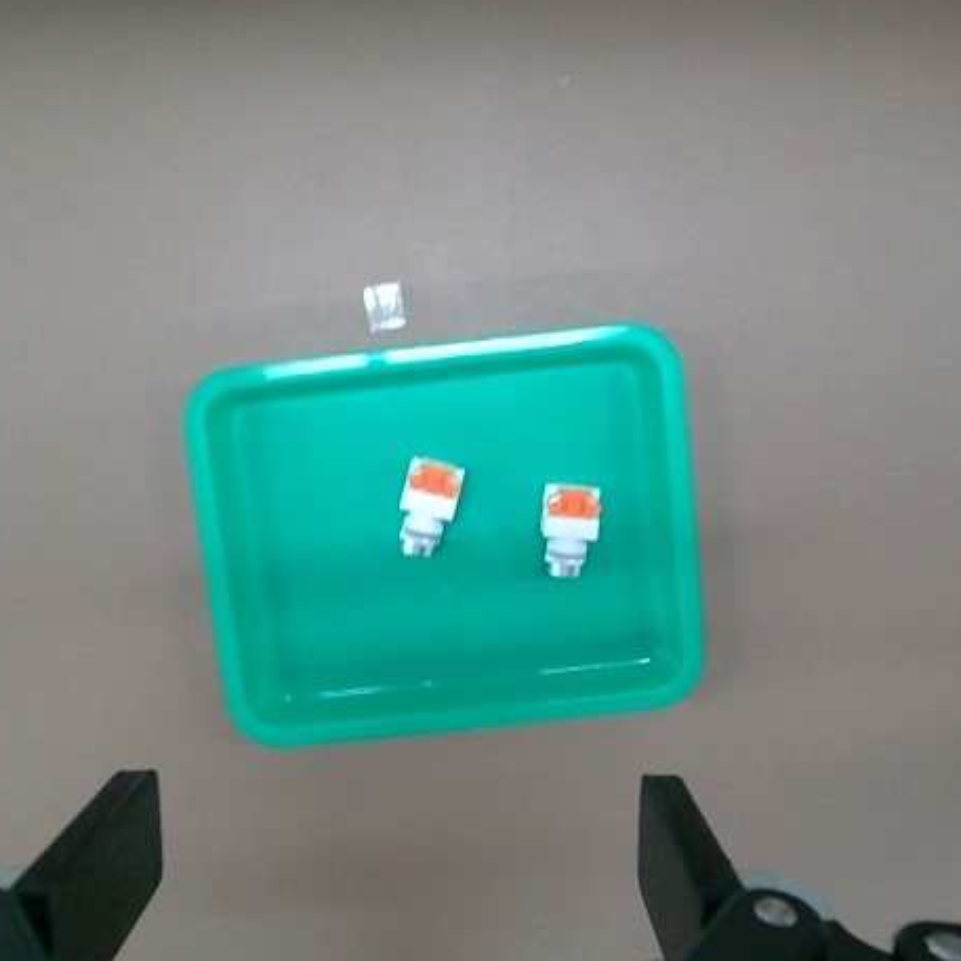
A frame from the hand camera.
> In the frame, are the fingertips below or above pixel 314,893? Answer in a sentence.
In the frame, the fingertips are above pixel 314,893.
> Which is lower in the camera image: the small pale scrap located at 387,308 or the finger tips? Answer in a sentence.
The finger tips are lower in the camera image.
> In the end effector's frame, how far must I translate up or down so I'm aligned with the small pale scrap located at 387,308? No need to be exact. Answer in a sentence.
The up/down offset of the small pale scrap located at 387,308 from the tool axis, in the end effector's frame, is 0.15 metres up.
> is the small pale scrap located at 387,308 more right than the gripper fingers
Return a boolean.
false
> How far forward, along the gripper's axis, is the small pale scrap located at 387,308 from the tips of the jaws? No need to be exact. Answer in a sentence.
Moving straight along its axis, the tool tip reaches the level of the small pale scrap located at 387,308 after 0.42 metres.
